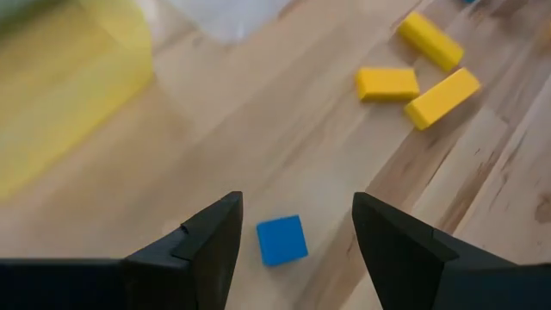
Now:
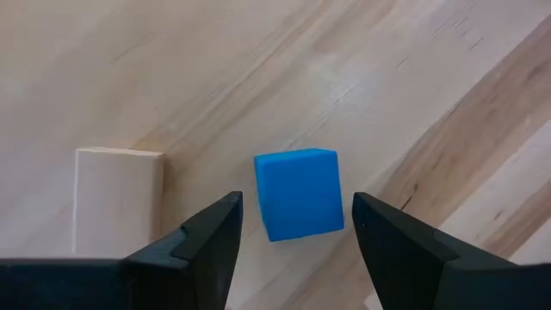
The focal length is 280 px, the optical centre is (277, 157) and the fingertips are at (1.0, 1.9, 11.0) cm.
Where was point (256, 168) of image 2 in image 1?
[258, 231]
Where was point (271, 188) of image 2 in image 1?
[266, 237]
